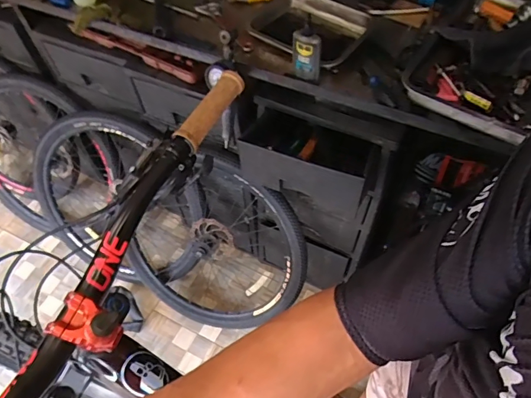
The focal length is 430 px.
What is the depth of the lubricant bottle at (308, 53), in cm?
83.6
